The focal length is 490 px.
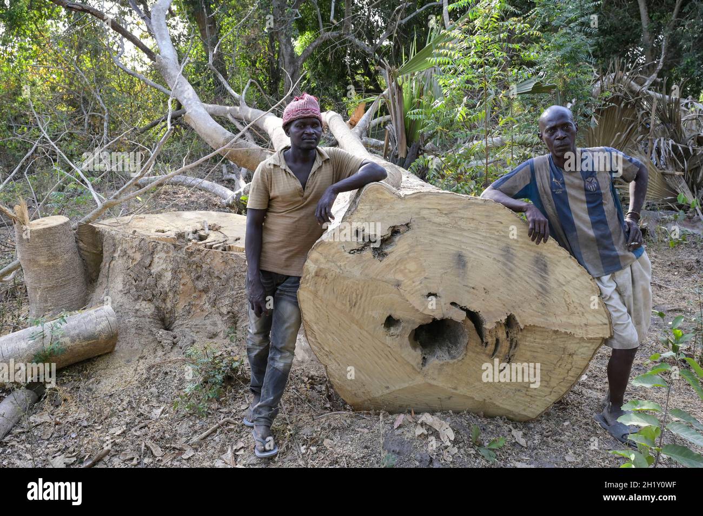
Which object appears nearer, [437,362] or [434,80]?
[437,362]

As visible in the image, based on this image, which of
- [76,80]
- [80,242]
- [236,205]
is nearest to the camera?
[80,242]

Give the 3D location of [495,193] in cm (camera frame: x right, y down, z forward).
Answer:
(71, -32, 245)

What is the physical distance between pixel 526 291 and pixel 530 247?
212mm

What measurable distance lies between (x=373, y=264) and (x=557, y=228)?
38.5 inches

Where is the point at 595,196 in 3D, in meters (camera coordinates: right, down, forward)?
(1.21, -0.30, 2.45)

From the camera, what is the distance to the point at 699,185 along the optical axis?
611 centimetres

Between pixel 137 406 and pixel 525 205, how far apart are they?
2.51 metres

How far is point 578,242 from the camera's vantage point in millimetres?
2459

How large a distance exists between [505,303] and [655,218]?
497 cm

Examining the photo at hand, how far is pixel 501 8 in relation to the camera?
14.4ft

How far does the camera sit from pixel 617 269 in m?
2.43

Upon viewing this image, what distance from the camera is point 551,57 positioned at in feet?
16.1

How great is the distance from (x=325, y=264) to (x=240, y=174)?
16.6 ft

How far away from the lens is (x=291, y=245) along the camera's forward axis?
98.4 inches

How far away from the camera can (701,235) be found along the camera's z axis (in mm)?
5844

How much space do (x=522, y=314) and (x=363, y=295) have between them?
78cm

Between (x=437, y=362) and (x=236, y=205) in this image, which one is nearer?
(x=437, y=362)

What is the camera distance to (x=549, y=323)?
7.85ft

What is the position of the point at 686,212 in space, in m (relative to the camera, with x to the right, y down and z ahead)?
(4.26, -0.58, 6.28)

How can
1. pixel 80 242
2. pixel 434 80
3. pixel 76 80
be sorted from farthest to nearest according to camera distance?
pixel 76 80 > pixel 434 80 > pixel 80 242

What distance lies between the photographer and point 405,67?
19.3ft

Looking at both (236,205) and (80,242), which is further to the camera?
(236,205)
